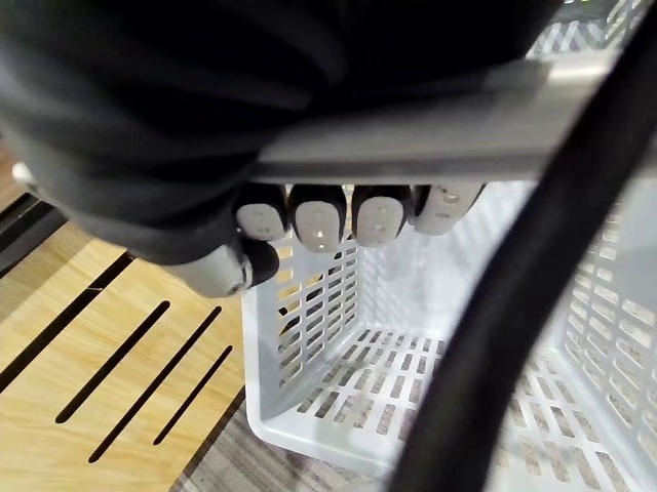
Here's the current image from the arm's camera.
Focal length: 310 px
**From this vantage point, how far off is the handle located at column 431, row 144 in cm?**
5.7 cm

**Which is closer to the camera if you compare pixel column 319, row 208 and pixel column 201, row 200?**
pixel column 201, row 200

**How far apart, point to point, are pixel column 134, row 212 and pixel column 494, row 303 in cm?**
6.6 cm

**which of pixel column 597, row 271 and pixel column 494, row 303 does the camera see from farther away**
pixel column 597, row 271

